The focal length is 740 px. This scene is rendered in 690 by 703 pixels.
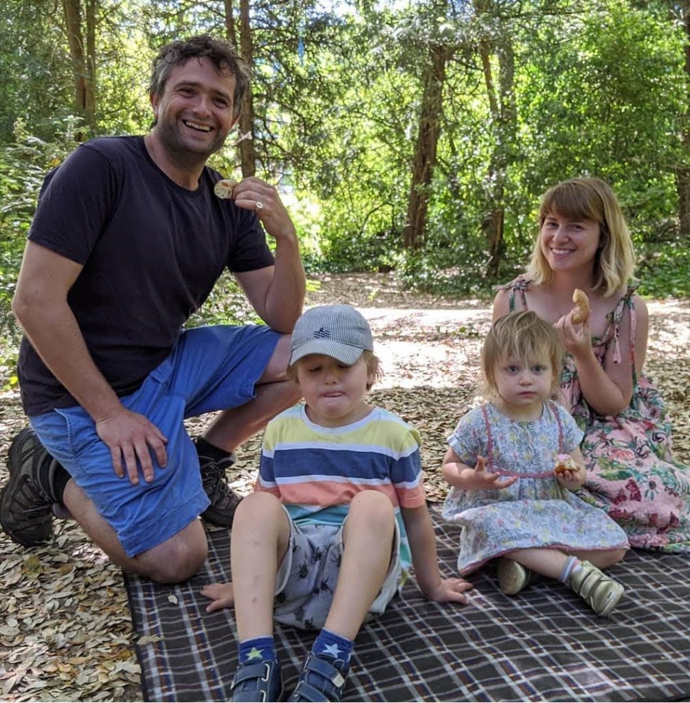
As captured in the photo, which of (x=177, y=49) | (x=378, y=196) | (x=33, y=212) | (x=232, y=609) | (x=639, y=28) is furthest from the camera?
(x=378, y=196)

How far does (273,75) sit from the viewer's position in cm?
1146

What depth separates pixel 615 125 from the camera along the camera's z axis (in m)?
10.8

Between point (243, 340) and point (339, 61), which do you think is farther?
point (339, 61)

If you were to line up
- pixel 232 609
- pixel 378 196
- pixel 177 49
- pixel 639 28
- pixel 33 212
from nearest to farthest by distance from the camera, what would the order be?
1. pixel 232 609
2. pixel 177 49
3. pixel 33 212
4. pixel 639 28
5. pixel 378 196

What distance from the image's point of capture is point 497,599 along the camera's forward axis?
2.41m

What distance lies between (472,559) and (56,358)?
62.0 inches

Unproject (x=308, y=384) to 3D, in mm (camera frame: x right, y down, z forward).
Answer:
(-106, 98, 2174)

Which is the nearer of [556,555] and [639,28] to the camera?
[556,555]

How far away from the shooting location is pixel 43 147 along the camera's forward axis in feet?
19.0

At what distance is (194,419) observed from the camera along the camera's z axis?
478 centimetres

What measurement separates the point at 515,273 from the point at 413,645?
10.6 metres

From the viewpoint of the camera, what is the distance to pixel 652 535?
9.11 feet

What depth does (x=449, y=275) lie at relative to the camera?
13023mm

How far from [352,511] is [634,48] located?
1070 centimetres

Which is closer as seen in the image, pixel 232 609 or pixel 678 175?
pixel 232 609

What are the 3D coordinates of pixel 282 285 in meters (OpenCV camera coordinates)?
(-0.27, -0.28, 3.12)

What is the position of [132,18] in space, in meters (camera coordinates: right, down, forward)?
(-2.91, -4.57, 10.11)

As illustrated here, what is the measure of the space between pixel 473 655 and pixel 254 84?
1083 cm

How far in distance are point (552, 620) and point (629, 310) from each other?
1.34 metres

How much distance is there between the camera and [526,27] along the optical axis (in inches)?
465

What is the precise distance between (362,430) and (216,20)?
10.5 m

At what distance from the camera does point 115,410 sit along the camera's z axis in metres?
2.55
